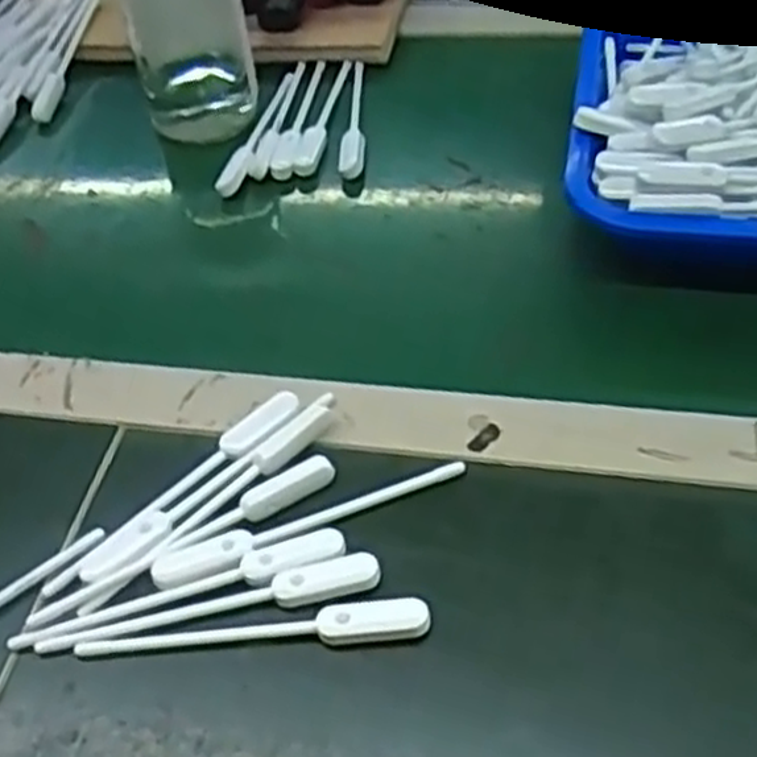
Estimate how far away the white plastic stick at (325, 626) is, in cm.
38.9
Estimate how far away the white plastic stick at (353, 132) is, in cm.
64.2
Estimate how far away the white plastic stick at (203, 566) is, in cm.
41.9
